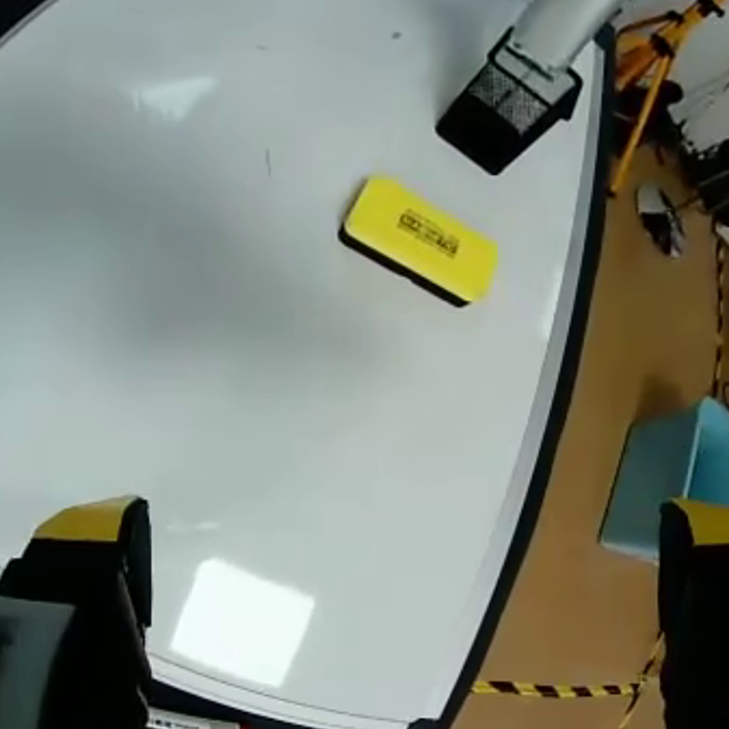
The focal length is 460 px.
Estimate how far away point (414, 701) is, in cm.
23.1
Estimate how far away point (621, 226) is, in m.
1.717
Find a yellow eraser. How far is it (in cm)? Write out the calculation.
Location: (390, 223)
Edge pixels: (352, 203), (492, 280)
Size in pixels = sqrt((492 - 352)^2 + (280 - 203)^2) = 160 px
Physical size ≈ 11.2 cm
Depth = focal length * physical size / size in pixels = 460 * 11.2 / 160 = 32.2 cm
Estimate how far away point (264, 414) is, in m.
0.259
